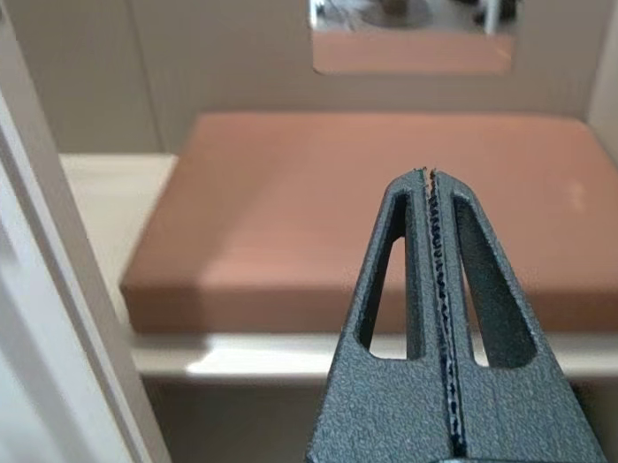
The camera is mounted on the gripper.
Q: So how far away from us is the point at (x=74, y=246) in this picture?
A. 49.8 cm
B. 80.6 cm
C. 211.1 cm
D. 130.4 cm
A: A
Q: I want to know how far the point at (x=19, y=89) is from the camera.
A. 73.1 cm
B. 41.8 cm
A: B
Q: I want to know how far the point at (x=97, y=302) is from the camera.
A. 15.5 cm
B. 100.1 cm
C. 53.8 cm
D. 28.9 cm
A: C
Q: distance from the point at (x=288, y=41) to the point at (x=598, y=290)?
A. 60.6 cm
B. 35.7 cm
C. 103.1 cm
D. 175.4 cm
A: A
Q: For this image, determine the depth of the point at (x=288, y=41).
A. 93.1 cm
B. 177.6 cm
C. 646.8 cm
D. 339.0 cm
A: A
